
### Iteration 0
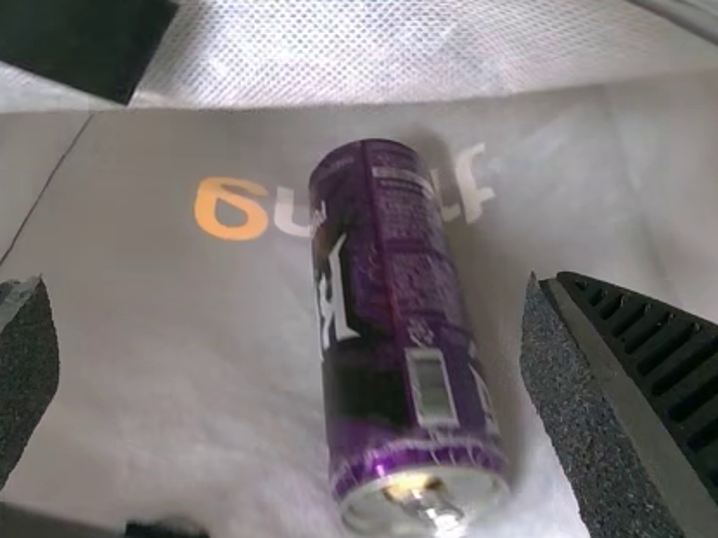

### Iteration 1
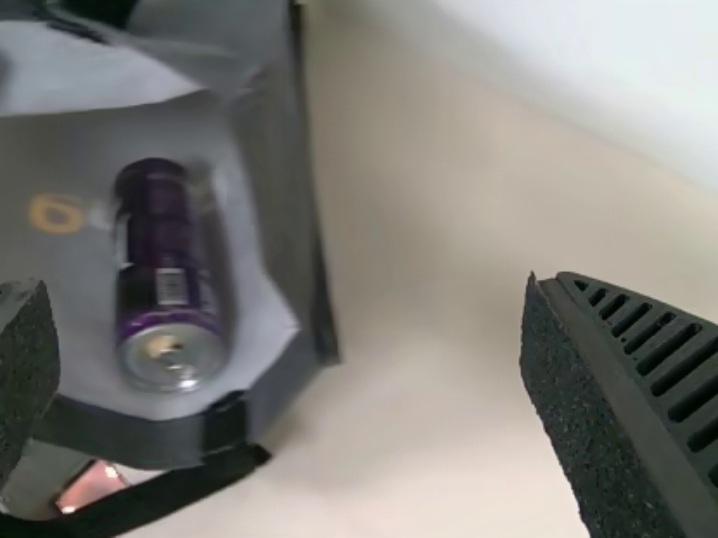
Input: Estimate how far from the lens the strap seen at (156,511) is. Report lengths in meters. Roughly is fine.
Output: Around 0.38 metres.
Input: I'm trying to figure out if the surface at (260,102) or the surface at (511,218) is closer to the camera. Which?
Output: The nearer one is the surface at (260,102).
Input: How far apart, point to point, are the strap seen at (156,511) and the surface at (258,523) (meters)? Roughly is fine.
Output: ~0.06 metres
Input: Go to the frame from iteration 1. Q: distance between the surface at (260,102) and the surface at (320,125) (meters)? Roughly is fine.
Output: The distance is about 0.28 metres.
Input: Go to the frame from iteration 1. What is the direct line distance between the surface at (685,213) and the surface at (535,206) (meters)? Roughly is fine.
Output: The distance is about 0.09 metres.
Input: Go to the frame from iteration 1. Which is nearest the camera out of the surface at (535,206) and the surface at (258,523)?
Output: The surface at (258,523) is closest.
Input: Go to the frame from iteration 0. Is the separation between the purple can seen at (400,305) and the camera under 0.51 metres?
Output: Yes
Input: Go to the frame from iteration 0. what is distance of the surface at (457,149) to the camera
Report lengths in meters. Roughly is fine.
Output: I'd estimate 0.35 metres.
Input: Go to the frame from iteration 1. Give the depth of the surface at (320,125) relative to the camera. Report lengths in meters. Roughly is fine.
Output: Maybe 0.52 metres.
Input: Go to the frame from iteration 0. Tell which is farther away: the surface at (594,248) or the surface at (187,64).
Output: I think the surface at (594,248).
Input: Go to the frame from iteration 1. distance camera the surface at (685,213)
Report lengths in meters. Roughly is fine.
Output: The surface at (685,213) sits about 0.44 metres away.
